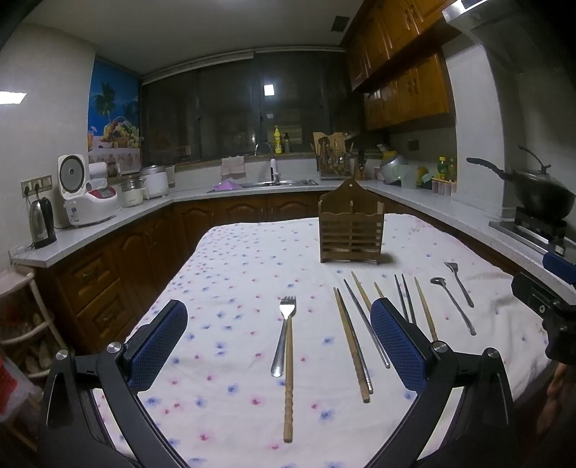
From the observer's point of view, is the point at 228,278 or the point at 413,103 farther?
the point at 413,103

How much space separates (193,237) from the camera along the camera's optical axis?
1595 mm

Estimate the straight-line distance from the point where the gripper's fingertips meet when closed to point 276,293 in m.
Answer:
0.273

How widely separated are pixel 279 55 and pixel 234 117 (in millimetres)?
841

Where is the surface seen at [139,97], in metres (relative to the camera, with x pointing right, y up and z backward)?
(-1.550, 1.563, -1.770)

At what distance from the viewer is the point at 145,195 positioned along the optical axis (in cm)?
147.8

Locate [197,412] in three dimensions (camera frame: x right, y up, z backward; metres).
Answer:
(-0.085, -0.186, -0.170)

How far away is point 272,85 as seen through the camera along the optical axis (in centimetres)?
186.1

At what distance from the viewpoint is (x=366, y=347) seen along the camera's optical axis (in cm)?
24.9

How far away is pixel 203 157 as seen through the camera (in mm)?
2088

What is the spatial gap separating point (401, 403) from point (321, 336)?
14.8cm

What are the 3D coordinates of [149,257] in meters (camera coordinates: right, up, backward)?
(-0.786, -0.126, -1.203)

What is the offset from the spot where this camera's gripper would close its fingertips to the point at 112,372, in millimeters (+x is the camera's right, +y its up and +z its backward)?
(-53, -9, 84)

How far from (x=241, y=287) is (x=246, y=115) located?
2034 mm

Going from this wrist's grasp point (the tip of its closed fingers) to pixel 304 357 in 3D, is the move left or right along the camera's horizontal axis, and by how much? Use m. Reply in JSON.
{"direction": "right", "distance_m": 0.034}

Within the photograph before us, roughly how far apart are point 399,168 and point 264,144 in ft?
3.735

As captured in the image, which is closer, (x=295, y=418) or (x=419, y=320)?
(x=295, y=418)

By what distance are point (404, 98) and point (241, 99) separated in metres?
1.530

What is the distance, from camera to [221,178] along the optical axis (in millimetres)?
1982

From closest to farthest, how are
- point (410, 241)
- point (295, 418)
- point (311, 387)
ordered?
point (295, 418), point (311, 387), point (410, 241)

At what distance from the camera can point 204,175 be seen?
1984 mm

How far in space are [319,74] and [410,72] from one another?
1.136 meters

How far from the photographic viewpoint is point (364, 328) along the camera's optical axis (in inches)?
11.17

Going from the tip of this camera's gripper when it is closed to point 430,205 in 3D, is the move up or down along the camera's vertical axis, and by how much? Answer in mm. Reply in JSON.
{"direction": "up", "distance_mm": 168}

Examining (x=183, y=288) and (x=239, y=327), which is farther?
(x=183, y=288)

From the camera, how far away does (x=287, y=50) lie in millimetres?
1676

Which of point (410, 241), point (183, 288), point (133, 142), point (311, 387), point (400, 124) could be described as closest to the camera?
point (311, 387)
